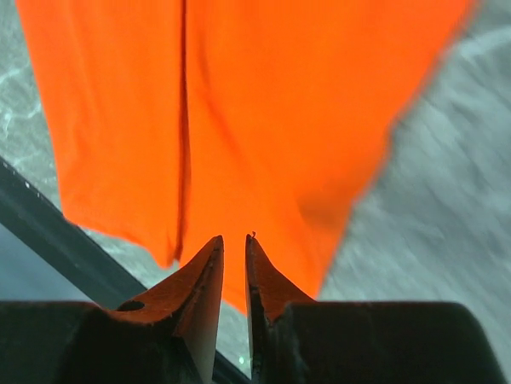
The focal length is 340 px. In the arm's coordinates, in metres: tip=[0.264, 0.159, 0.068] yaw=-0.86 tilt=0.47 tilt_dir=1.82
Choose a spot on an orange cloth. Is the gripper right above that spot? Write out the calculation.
Orange cloth: pixel (205, 119)
Going straight down, the gripper lands at: (275, 181)
Gap right in the image ≈ -0.043 m
Gap up in the image ≈ 0.030 m
Image right, in the arm's axes = (cos(yaw), sin(yaw)) = (cos(-0.86), sin(-0.86)) = (0.652, -0.758)
Image up, in the arm's axes = (-sin(yaw), cos(yaw)) = (0.758, 0.652)
Move = gap right * image right + gap up * image up = -0.043 * (0.652, -0.758) + 0.030 * (0.758, 0.652) = (-0.005, 0.052) m
Target = tip + move = (0.264, 0.159) + (-0.005, 0.052) = (0.259, 0.211) m
Distance to move = sqrt((-0.005)^2 + 0.052^2) = 0.052 m
Lined up (within 0.02 m)? 0.052 >= 0.02, so no
